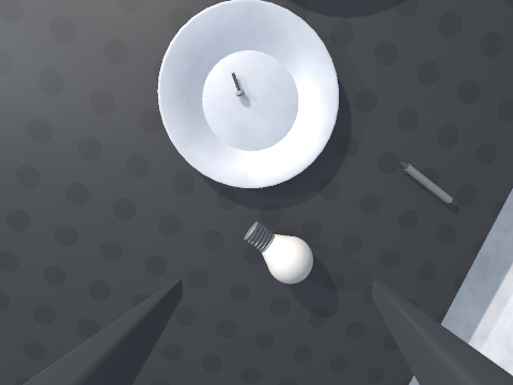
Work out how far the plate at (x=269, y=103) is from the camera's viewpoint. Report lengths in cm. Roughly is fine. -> Depth: 28 cm.
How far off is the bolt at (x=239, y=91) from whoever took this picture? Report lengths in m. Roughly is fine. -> 0.27 m or so.
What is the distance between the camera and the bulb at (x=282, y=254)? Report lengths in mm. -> I'd estimate 265 mm.
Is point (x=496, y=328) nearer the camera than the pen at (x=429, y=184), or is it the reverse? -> That's the pen at (x=429, y=184).
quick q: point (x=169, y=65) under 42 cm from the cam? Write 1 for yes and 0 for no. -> 1
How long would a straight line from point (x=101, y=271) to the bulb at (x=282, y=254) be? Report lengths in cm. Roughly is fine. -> About 23 cm, straight-line.
